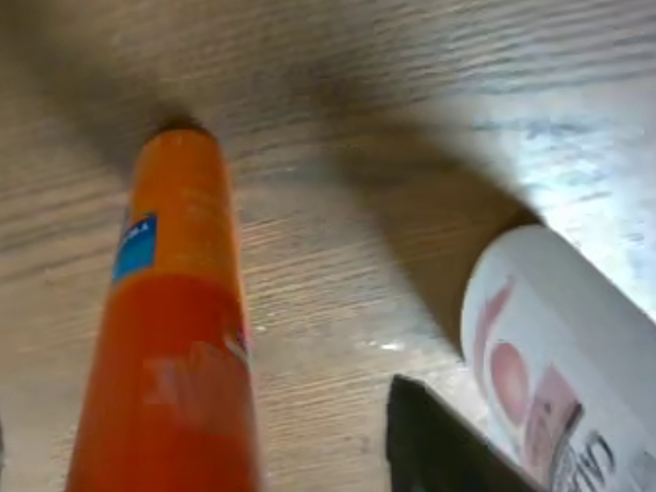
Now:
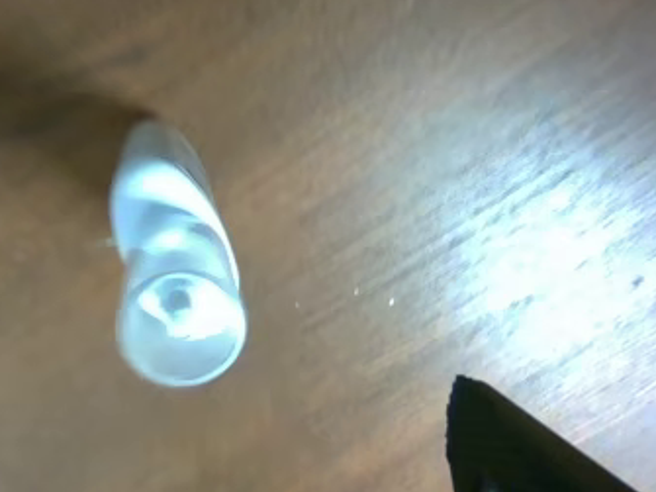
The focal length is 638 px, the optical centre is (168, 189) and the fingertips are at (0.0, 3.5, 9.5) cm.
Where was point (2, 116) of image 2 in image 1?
[332, 150]
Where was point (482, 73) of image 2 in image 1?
out of view
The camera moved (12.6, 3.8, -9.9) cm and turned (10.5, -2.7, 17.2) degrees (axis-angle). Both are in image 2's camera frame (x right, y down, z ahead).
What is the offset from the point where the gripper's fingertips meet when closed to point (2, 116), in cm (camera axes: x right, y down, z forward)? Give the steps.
Match in image 1: (332, 150)
Lens distortion: small
Corrected for the turn = (332, 150) rotated by (-10.5, 2.7, -17.2) degrees = (362, 214)
Shift in x = 362 - 2 = 360 px
Pixels from centre = 362 - 168 = 194 px
Depth = (focal length × move right - pixels from centre × move ahead) / shift = (638 × 12.6 - 194 × (-9.9)) / 360 = (8038.8 - (-1920.6)) / 360 = 9959.4 / 360 = 27.7 cm
Right of the camera = (x - centre x) × depth / focal length = (2 - 168) × 27.7 / 638 = -7.2 cm
Down from the camera = (y - centre y) × depth / focal length = (116 - 189) × 27.7 / 638 = -3.2 cm
Offset = (right, down, depth) - fingertips = (-7.2, -3.2, 27.7) - (0.0, 3.5, 9.5) = (-7.2, -6.7, 18.2) cm
Between the fingers? no
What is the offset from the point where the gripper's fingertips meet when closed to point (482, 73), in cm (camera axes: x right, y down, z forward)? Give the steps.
Match in image 1: out of view, so can't triangulate
Depth by eye ≈ 27.5 cm
Right of the camera ≈ 13.7 cm
Down from the camera ≈ -5.1 cm
Offset = (right, down, depth) - fingertips = (13.7, -5.1, 27.5) - (0.0, 3.5, 9.5) = (13.7, -8.6, 18.0) cm
Between the fingers? no
